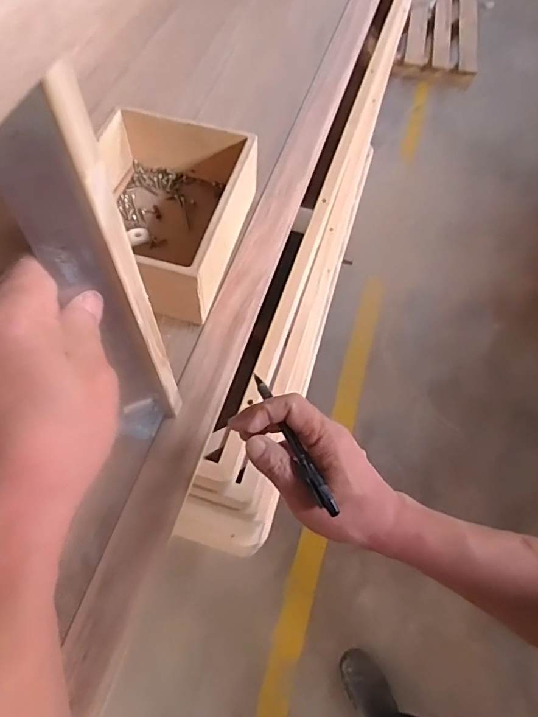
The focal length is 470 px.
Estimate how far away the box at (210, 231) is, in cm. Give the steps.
Edge pixels: (176, 120), (178, 321)
Physical size ≈ 22.5 cm
Apparent size = √((178 − 176)² + (321 − 120)²) = 201 px
Depth = focal length × physical size / apparent size = 470 × 22.5 / 201 = 52.6 cm
